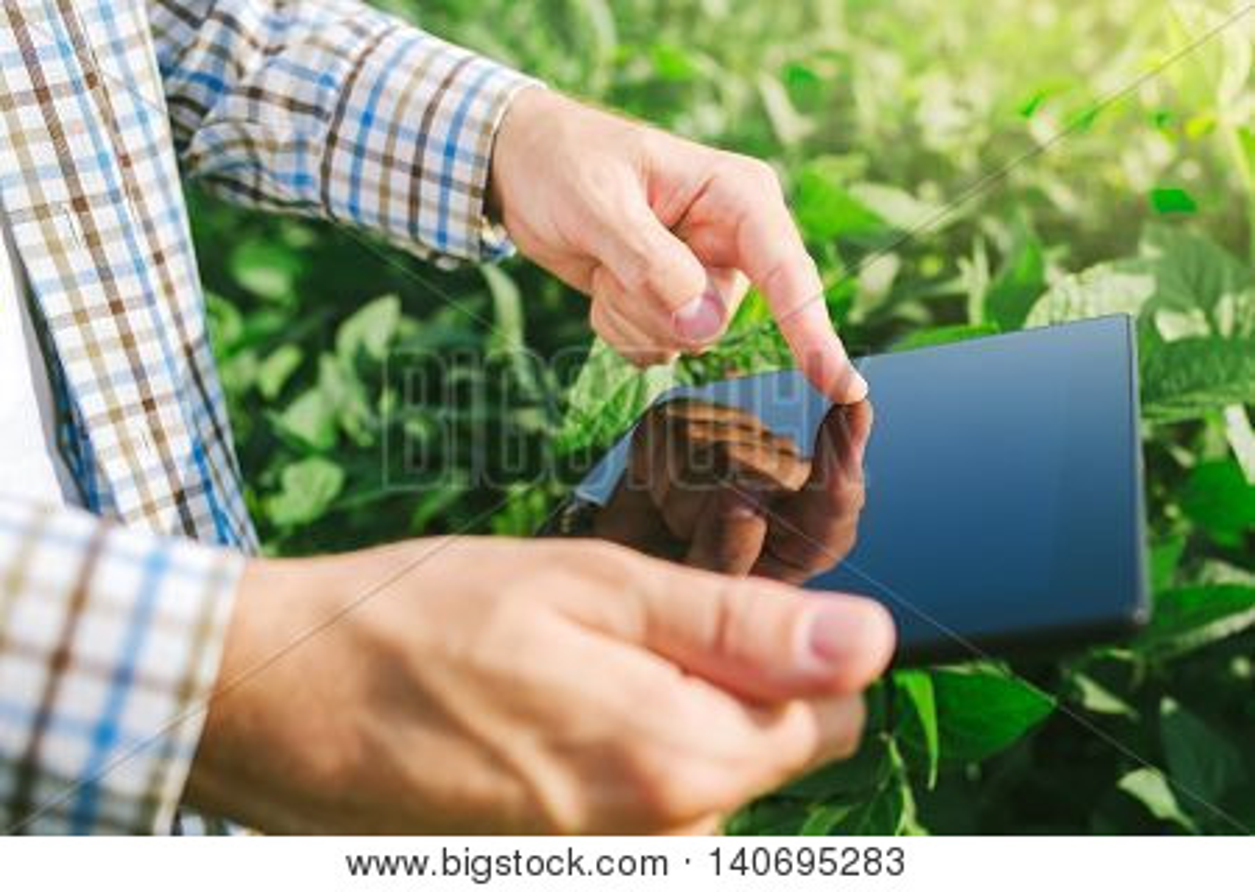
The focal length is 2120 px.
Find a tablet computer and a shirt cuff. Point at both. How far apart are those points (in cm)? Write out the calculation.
Tablet computer: at (913, 489), depth ≈ 74.4 cm
Shirt cuff: at (422, 143), depth ≈ 89.0 cm
Gap in the image plane ≈ 23.5 cm
Depth gap = 89.0 - 74.4 = 14.6 cm
Straight-line distance = √(gap in the image plane² + depth gap²) = √(23.5² + 14.6²) = 27.7 cm
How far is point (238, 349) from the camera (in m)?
1.146
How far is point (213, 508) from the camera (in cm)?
85.3
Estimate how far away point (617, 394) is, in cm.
89.4
